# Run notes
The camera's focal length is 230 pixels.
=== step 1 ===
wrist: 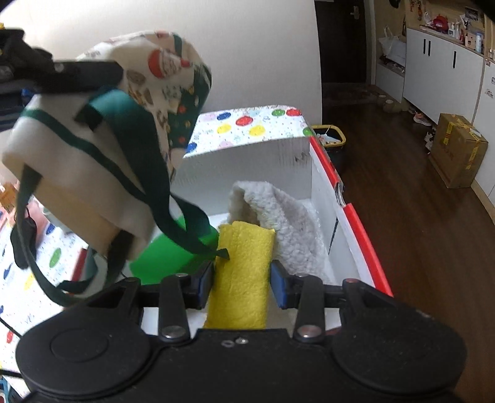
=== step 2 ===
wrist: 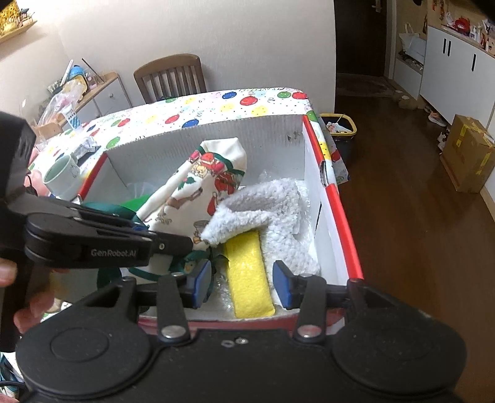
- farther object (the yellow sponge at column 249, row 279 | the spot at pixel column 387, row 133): The spot at pixel column 387, row 133
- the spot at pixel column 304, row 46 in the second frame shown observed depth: 947 mm
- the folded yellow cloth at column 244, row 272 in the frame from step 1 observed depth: 124 mm
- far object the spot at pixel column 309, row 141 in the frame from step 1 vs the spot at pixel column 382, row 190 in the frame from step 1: The spot at pixel column 382, row 190 in the frame from step 1
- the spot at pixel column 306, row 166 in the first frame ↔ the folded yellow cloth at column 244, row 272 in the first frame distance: 203 mm
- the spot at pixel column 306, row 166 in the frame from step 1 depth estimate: 286 mm
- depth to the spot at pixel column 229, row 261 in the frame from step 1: 128 mm
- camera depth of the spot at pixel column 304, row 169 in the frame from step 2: 301 mm
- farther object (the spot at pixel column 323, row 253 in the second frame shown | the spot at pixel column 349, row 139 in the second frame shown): The spot at pixel column 349, row 139 in the second frame shown
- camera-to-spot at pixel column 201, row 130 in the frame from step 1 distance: 538 mm
